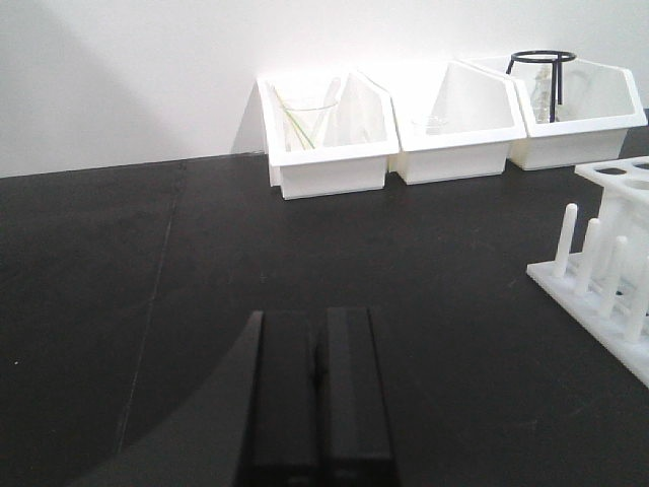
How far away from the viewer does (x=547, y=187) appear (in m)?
0.605

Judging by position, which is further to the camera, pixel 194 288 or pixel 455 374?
pixel 194 288

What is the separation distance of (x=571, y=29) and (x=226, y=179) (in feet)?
1.949

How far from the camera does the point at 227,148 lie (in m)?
0.797

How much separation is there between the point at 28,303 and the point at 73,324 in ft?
0.207

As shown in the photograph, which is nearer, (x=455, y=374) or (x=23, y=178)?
(x=455, y=374)

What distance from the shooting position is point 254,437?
76 mm

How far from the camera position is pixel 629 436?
28.9 centimetres

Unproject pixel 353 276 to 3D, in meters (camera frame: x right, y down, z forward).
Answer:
(0.036, 0.050, 0.457)

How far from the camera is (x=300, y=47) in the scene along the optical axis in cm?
74.8

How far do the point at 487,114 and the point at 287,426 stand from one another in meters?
0.656

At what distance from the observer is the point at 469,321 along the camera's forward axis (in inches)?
15.39

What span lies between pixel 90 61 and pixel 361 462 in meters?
0.764

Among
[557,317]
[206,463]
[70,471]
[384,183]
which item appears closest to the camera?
[206,463]

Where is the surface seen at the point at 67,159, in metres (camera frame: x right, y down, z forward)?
(-0.376, -0.095, 0.767)

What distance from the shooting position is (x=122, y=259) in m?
0.513

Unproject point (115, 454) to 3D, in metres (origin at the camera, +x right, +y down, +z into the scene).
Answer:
(-0.119, 0.139, 0.301)

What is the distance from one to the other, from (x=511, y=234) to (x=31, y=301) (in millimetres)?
460

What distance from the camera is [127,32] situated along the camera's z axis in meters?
0.704

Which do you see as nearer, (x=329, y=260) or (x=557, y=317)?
(x=557, y=317)

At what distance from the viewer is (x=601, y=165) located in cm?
39.9

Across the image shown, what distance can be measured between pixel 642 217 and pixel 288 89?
530mm

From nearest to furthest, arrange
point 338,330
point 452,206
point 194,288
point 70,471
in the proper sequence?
point 338,330 < point 70,471 < point 194,288 < point 452,206
